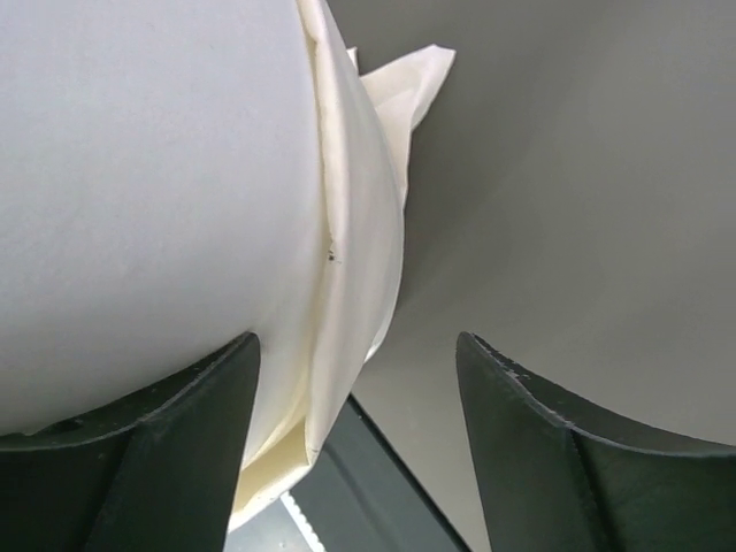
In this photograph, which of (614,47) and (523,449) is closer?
(523,449)

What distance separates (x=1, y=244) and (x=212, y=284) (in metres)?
0.046

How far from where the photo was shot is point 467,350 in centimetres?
13.4

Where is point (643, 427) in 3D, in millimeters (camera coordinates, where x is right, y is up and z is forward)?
(47, -25, 75)

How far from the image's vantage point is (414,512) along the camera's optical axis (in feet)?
1.371

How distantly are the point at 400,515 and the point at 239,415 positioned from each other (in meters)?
0.360

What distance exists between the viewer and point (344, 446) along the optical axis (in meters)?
0.455

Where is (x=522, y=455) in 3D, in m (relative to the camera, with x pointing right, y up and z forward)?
(0.030, -0.034, 0.088)

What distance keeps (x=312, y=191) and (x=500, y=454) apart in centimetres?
9.5

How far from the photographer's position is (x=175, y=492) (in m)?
0.081

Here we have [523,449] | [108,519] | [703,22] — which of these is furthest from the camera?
[703,22]

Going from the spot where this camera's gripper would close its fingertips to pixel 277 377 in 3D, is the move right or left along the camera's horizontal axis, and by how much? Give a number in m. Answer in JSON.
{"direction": "left", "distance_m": 0.027}

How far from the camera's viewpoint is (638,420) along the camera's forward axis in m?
0.357

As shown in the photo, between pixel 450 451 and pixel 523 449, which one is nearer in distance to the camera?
pixel 523 449

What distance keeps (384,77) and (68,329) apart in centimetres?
45.9

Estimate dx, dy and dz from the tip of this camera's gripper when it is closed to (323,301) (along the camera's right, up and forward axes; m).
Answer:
(-0.012, 0.012, 0.010)

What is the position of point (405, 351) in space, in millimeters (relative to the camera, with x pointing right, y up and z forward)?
(37, -70, 443)

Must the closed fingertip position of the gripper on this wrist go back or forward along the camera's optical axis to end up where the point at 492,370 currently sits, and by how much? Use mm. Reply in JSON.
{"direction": "back", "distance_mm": 41}

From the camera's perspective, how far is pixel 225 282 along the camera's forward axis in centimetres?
12.5

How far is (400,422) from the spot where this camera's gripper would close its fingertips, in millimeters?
313

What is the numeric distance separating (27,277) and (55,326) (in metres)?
0.011

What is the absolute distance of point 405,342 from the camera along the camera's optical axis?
44.4cm

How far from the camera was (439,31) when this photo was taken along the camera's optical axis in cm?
47.0

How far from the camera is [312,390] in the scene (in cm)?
16.6

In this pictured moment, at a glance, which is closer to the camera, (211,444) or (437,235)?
(211,444)

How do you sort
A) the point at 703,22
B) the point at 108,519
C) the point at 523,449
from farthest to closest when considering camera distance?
the point at 703,22 > the point at 523,449 > the point at 108,519

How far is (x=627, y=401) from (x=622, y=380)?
0.017 m
